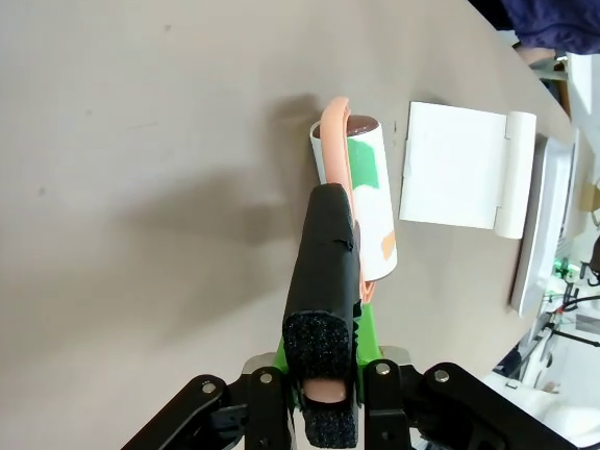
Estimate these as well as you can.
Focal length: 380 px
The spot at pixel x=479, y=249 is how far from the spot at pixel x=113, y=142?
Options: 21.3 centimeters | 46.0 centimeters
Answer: 46.0 centimeters
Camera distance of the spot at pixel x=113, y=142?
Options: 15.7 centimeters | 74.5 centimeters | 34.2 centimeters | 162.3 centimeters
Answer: 15.7 centimeters
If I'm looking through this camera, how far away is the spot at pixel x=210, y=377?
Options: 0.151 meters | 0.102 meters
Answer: 0.102 meters
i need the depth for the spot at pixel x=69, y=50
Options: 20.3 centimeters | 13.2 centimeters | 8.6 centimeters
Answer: 13.2 centimeters
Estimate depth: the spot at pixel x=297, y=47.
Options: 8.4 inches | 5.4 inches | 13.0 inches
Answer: 8.4 inches
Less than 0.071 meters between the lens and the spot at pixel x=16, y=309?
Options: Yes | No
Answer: No
